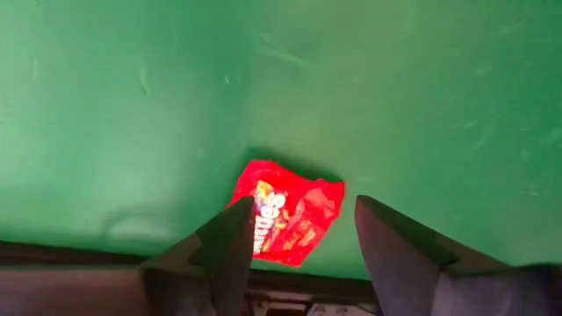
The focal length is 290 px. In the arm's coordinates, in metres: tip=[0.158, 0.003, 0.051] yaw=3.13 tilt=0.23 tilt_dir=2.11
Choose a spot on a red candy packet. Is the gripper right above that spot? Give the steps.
Red candy packet: pixel (290, 215)
Spot straight below the gripper: (288, 140)
Offset right in the picture: about 0.000 m
Offset up in the picture: about -0.046 m
Picture right, in the arm's axes = (cos(yaw), sin(yaw)) = (cos(3.13), sin(3.13)) = (-1.000, 0.012)
Picture up, in the arm's axes = (-sin(yaw), cos(yaw)) = (-0.012, -1.000)
Move = offset right * picture right + offset up * picture up = 0.000 * (-1.000, 0.012) + (-0.046) * (-0.012, -1.000) = (0.001, 0.046) m
Goal = tip + move = (0.158, 0.003) + (0.001, 0.046) = (0.159, 0.049) m
Distance to move = sqrt(0.001^2 + 0.046^2) = 0.046 m
Lined up (within 0.02 m)? 0.046 >= 0.02, so no
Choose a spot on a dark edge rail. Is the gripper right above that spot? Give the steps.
Dark edge rail: pixel (88, 254)
Spot straight below the gripper: (288, 140)
Offset right in the picture: about -0.131 m
Offset up in the picture: about -0.074 m
Picture right, in the arm's axes = (cos(yaw), sin(yaw)) = (cos(3.13), sin(3.13)) = (-1.000, 0.012)
Picture up, in the arm's axes = (-sin(yaw), cos(yaw)) = (-0.012, -1.000)
Move = offset right * picture right + offset up * picture up = -0.131 * (-1.000, 0.012) + (-0.074) * (-0.012, -1.000) = (0.132, 0.072) m
Goal = tip + move = (0.158, 0.003) + (0.132, 0.072) = (0.290, 0.075) m
Distance to move = sqrt(0.132^2 + 0.072^2) = 0.150 m
Lined up (within 0.02 m)? 0.150 >= 0.02, so no
